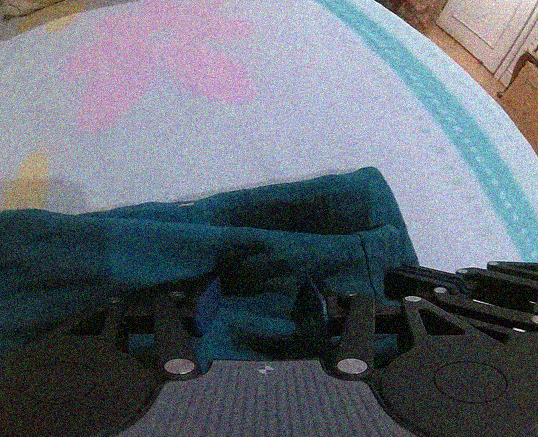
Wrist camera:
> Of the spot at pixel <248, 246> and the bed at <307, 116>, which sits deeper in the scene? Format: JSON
{"answer": "bed at <307, 116>"}
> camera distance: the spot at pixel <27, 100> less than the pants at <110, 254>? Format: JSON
{"answer": false}
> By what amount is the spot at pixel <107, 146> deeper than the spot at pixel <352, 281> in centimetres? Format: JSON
{"answer_cm": 5.5}
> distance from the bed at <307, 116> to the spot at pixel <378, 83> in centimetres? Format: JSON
{"answer_cm": 14.5}
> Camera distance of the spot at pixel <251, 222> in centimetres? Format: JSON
{"answer_cm": 16.7}
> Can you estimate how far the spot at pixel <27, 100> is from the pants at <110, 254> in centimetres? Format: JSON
{"answer_cm": 24.3}
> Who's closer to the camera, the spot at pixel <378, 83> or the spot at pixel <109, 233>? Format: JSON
{"answer": "spot at pixel <109, 233>"}
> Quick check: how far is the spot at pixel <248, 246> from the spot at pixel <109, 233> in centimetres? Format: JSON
{"answer_cm": 6.9}
